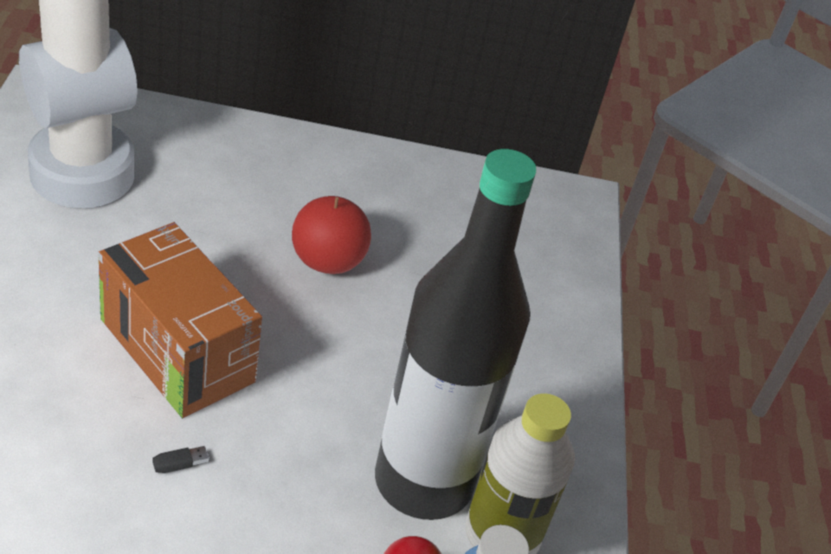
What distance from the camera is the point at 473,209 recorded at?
2.317 ft

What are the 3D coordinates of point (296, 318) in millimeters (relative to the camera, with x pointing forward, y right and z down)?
(986, -98, 34)

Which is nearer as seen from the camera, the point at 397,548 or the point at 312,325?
the point at 397,548

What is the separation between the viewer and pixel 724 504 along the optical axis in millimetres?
2068

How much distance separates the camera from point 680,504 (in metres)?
2.053

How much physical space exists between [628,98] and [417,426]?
88.42 inches

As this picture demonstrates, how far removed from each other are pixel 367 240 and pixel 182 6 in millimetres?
566

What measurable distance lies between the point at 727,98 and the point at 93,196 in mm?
1413

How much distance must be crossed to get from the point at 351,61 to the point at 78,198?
0.518 m

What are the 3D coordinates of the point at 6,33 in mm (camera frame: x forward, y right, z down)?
(2704, -926, -551)

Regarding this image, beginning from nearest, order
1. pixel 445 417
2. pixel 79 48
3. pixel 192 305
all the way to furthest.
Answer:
pixel 445 417, pixel 192 305, pixel 79 48

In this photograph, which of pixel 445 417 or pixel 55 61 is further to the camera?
pixel 55 61

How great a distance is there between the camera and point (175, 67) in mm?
1490

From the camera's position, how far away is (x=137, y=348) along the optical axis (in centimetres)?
91.1

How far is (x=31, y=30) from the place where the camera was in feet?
8.943

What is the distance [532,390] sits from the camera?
97.0cm

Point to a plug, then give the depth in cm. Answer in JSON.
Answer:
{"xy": [179, 459], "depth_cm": 85.6}

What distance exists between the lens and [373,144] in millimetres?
1166
